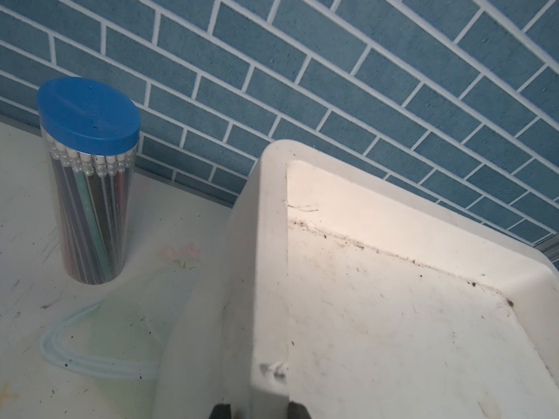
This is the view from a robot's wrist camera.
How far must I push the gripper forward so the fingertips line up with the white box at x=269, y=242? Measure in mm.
Looks like 39mm.
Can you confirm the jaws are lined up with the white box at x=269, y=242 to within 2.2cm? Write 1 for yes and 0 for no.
0
